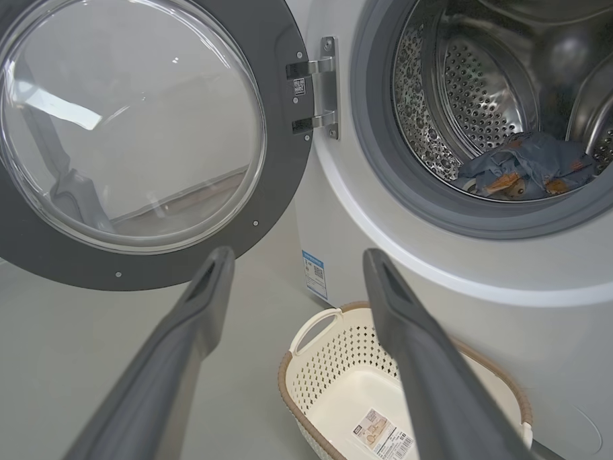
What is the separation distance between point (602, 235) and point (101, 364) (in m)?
0.769

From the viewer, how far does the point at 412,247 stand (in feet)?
1.573

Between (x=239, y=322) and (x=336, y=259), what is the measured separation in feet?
0.863

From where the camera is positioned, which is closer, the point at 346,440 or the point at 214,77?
the point at 214,77

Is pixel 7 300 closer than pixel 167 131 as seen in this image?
No

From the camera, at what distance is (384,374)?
0.572 metres

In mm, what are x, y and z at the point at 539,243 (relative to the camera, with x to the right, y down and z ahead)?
(245, 15, 361)

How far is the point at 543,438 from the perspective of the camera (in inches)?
17.66

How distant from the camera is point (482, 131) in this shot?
0.661 m

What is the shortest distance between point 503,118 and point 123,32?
630 millimetres

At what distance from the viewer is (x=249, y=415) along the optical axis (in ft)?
1.737

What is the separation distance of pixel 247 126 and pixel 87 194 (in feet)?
0.632

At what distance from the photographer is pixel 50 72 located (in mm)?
279

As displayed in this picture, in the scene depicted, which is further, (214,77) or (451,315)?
(451,315)

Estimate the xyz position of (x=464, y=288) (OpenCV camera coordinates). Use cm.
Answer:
(19.9, 7.5, 43.5)

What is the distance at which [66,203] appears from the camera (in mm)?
328

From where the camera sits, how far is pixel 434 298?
470 mm

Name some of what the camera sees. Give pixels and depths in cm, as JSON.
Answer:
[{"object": "clothes", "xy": [527, 167], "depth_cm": 46.8}]
